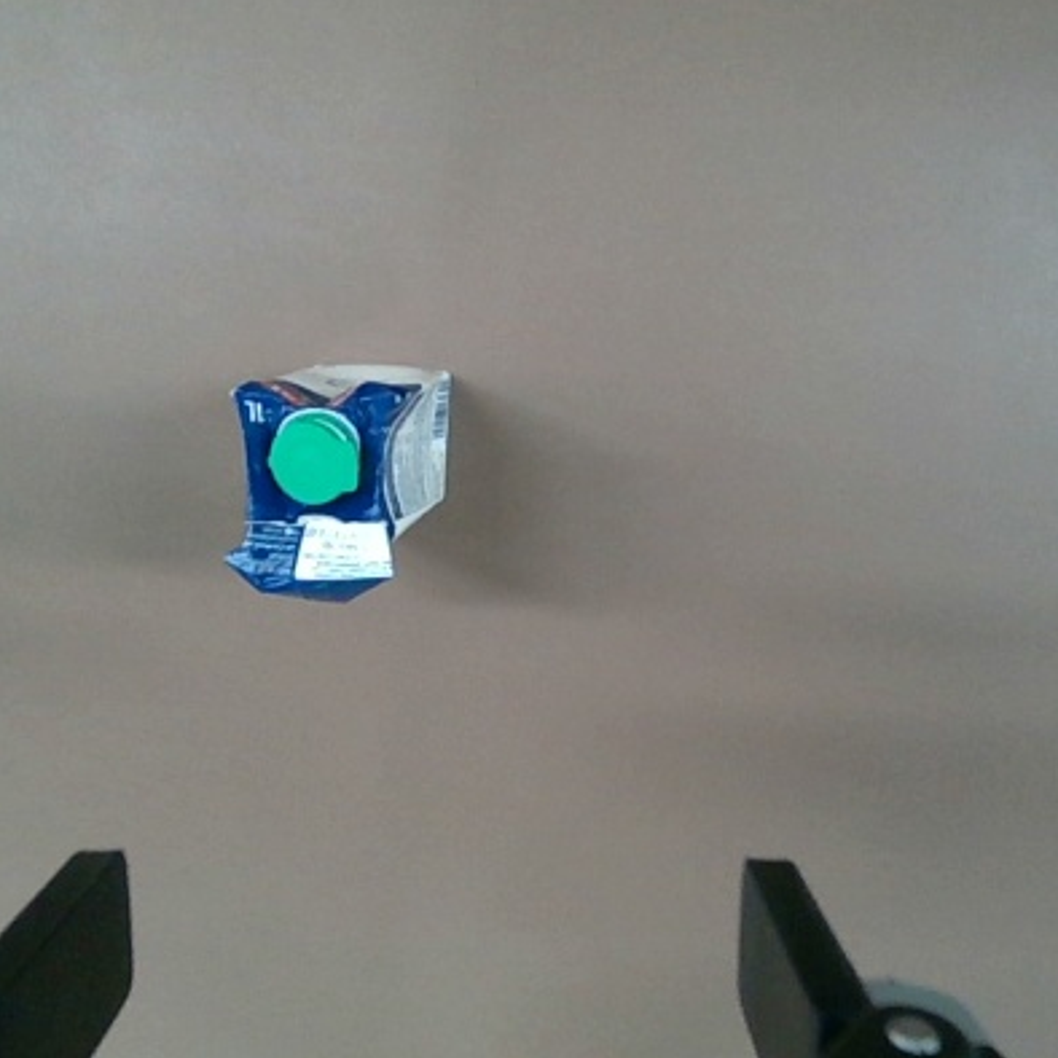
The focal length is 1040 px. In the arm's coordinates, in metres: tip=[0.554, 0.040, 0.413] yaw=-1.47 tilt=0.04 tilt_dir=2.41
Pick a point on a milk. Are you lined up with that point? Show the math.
Milk: at (334, 484)
Where the gripper would land: (509, 507)
Error right in the image ~ -0.056 m
Error up in the image ~ 0.038 m
Image right, in the arm's axes = (cos(yaw), sin(yaw)) = (cos(-1.47), sin(-1.47)) = (0.101, -0.995)
Image up, in the arm's axes = (-sin(yaw), cos(yaw)) = (0.995, 0.101)
Move = error right * image right + error up * image up = -0.056 * (0.101, -0.995) + 0.038 * (0.995, 0.101) = (0.032, 0.060) m
New position = tip + move = (0.554, 0.040) + (0.032, 0.060) = (0.586, 0.100) m
Length of the move = sqrt(0.032**2 + 0.060**2) = 0.068 m
Lined up (within 0.02 m)? 0.068 >= 0.02, so no
